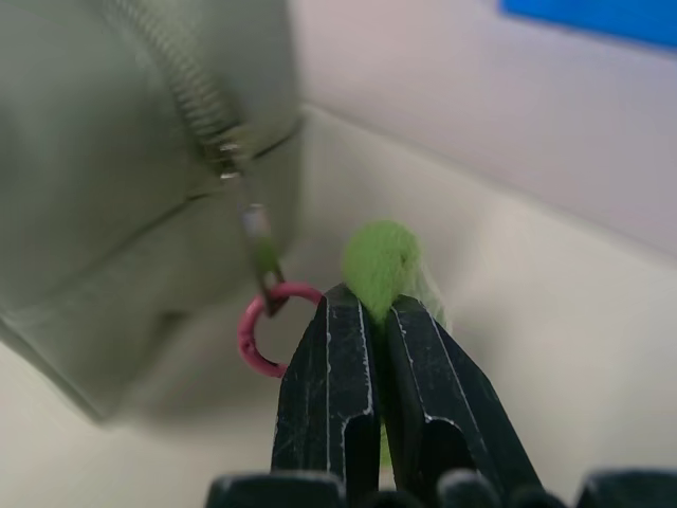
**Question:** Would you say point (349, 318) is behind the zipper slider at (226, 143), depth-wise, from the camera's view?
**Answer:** nope

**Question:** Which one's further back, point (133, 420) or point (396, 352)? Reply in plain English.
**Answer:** Point (133, 420) sits farther back.

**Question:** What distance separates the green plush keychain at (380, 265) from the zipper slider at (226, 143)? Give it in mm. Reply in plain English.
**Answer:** ~45 millimetres

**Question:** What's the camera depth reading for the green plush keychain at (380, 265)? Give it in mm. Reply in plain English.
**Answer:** Its depth is about 82 millimetres.

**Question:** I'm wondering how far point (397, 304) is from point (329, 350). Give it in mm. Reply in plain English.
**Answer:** My estimate is 19 millimetres.

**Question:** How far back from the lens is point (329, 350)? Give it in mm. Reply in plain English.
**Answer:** Around 67 millimetres.

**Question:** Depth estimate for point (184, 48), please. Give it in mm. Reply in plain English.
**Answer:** About 86 millimetres from the camera.

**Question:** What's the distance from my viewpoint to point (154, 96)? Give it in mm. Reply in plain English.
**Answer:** Around 85 millimetres.

